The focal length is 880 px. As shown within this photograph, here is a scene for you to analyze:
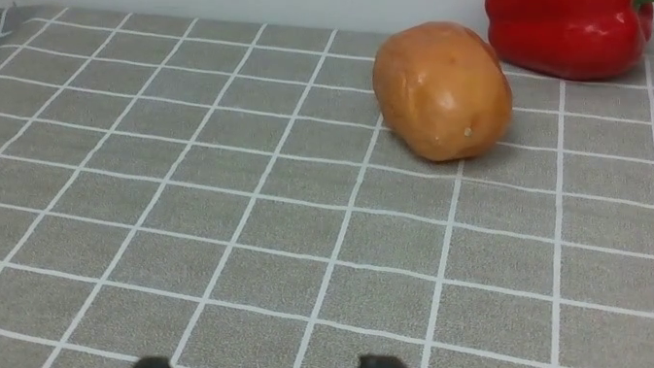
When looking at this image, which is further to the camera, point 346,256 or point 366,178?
point 366,178

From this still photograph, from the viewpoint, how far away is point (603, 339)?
35.2 centimetres

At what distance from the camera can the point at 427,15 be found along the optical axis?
1.906 feet

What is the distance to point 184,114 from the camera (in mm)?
489

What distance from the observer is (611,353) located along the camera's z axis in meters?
0.35

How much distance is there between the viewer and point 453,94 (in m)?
0.43

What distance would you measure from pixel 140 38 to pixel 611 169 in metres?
0.30

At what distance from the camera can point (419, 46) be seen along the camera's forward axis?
45.1cm

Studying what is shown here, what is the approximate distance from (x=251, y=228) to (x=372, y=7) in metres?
0.24

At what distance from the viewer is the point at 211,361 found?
1.088 feet

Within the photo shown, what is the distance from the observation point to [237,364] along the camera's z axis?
0.33 metres

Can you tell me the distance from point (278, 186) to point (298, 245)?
4.8 centimetres

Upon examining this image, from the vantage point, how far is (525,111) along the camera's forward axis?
501 mm

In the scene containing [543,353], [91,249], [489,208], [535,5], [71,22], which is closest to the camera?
[543,353]

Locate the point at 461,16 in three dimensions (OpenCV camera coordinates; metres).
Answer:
(0.086, -0.108, 0.578)

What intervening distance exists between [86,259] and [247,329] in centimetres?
8.4

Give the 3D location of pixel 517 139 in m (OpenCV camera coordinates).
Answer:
(0.100, -0.024, 0.477)

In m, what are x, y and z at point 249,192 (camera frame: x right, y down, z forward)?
(-0.038, 0.004, 0.428)

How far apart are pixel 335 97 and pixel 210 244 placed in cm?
15.3

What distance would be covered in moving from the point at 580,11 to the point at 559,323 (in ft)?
0.70

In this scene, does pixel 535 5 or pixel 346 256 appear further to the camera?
pixel 535 5

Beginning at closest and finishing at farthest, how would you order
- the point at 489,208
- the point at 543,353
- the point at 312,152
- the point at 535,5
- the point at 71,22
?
the point at 543,353 → the point at 489,208 → the point at 312,152 → the point at 535,5 → the point at 71,22

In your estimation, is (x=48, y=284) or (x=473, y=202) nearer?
(x=48, y=284)
